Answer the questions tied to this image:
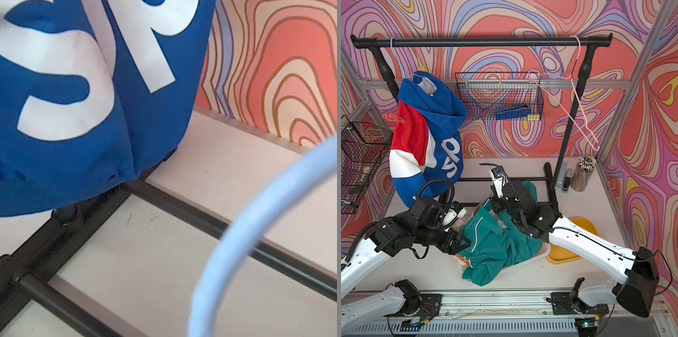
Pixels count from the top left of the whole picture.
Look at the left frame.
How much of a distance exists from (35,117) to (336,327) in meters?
0.335

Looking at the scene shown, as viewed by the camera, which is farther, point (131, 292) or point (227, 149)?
point (227, 149)

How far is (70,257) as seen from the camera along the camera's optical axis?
1.648 feet

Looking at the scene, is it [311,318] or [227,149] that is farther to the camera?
[227,149]

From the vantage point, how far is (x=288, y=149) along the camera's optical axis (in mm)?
618

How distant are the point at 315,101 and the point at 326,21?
0.332 feet

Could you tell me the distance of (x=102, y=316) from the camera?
0.453 meters

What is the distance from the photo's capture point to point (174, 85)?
38.4cm

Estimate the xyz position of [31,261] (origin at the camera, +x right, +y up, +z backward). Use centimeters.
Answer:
(-13.7, -8.8, -46.4)

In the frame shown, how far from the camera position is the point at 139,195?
0.538 metres

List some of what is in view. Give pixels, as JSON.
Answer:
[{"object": "light blue hanger", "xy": [233, 248]}]

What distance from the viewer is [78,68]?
279 millimetres

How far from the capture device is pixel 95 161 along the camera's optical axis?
32.5 centimetres

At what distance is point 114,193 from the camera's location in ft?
1.756

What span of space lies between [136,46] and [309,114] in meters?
0.332

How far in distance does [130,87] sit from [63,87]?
0.094 meters

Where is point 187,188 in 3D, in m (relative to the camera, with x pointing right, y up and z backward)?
(0.025, -0.024, -0.571)
